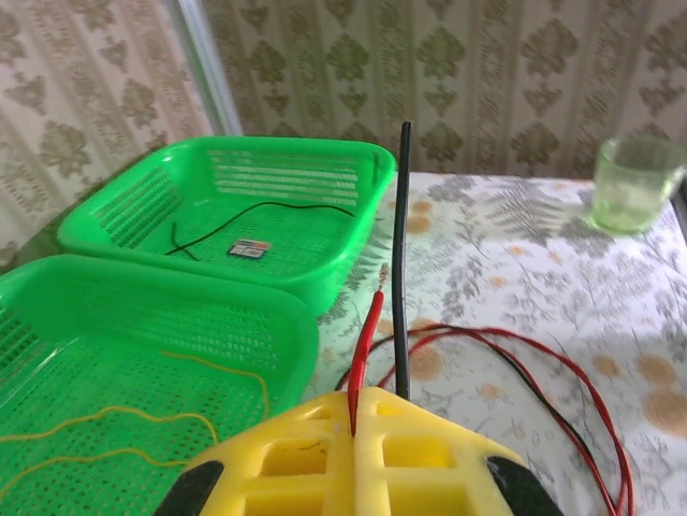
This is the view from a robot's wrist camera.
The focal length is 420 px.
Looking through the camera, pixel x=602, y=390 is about 35.1 cm away.
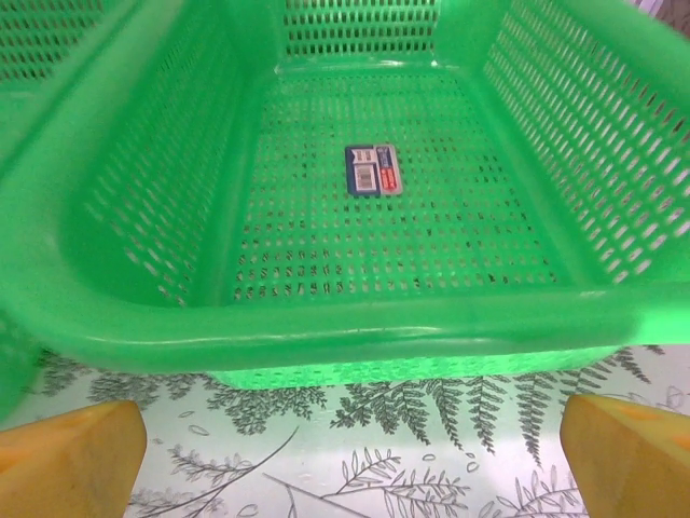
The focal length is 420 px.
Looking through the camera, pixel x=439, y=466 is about 16.4 cm away.
